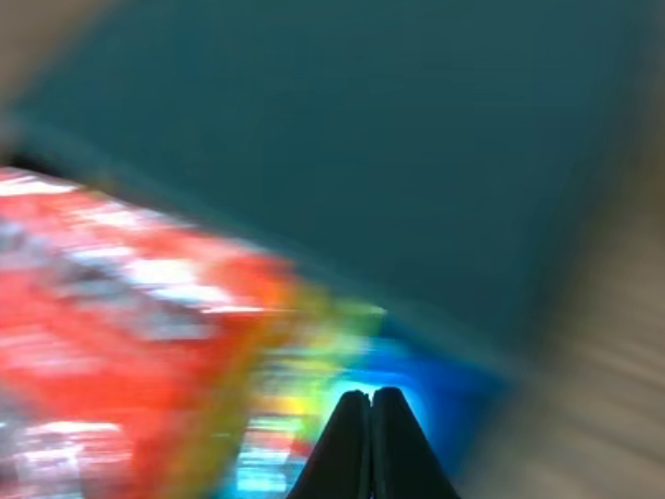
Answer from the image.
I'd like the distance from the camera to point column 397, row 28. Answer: 192 mm
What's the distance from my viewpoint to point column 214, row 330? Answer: 180 mm
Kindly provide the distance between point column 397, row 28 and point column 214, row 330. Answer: 125 mm
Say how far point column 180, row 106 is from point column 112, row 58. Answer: 39 mm
